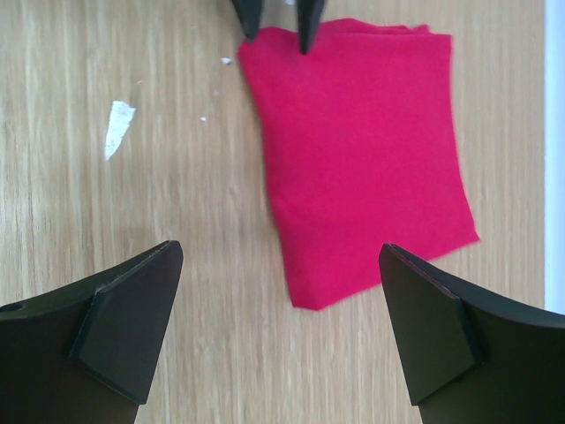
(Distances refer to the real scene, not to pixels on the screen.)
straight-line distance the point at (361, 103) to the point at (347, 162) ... 0.053 m
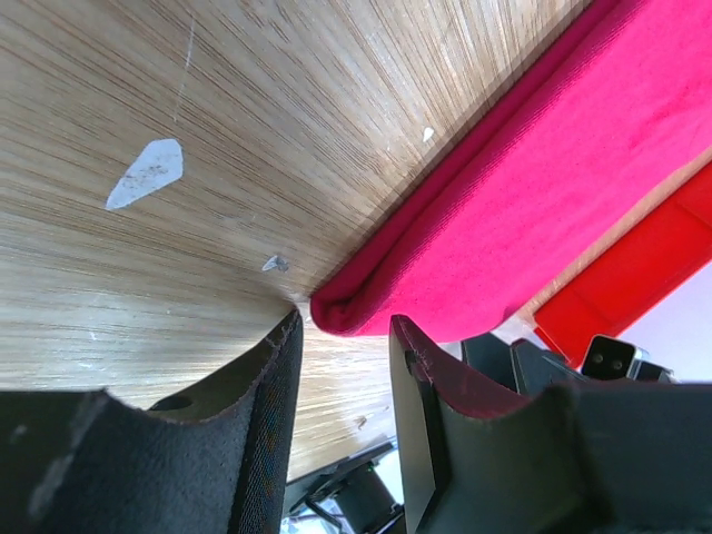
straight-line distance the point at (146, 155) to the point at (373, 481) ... 0.544 m
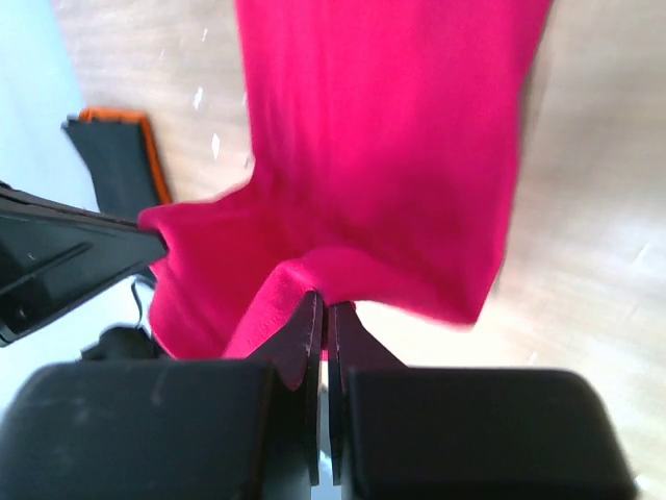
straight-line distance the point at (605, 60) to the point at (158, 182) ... 0.438 m
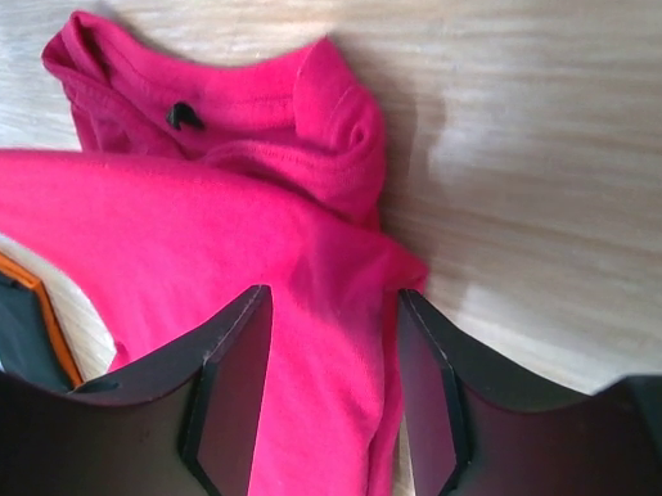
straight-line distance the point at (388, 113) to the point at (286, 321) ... 0.078 m
